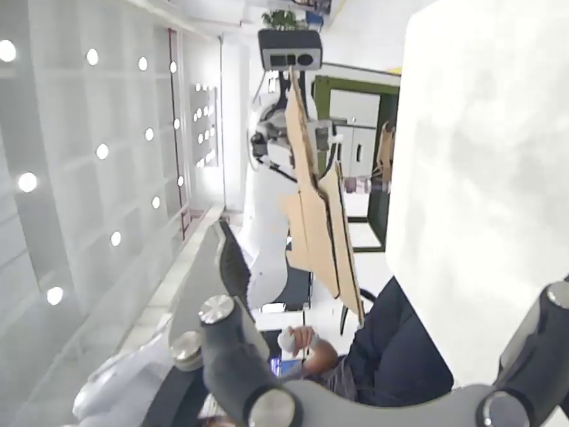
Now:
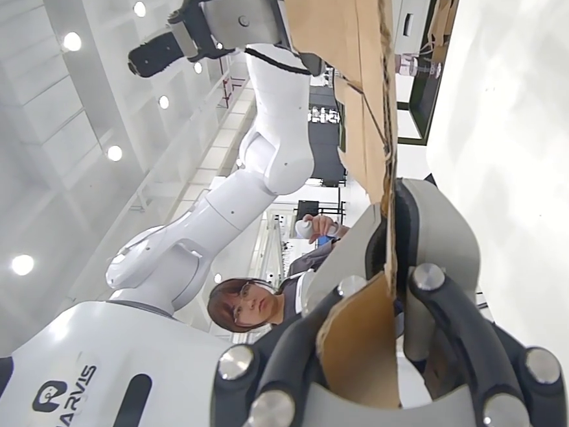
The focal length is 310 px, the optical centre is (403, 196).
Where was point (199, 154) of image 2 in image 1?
[148, 291]
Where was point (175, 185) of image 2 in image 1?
[116, 329]
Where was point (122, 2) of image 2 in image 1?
[84, 146]
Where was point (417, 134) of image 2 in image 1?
[376, 242]
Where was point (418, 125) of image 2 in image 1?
[377, 234]
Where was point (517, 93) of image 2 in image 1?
[445, 197]
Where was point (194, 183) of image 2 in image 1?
[139, 324]
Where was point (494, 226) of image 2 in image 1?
[448, 306]
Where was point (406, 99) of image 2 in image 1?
[364, 214]
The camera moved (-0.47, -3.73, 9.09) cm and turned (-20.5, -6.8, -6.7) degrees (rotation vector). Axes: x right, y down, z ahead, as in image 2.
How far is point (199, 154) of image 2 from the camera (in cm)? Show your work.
Match in image 1: (148, 291)
Lens distortion: too large to triangulate
Depth ≈ 602.6 cm
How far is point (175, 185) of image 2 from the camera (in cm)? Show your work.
Match in image 1: (116, 329)
Lens distortion: too large to triangulate
Depth ≈ 551.3 cm
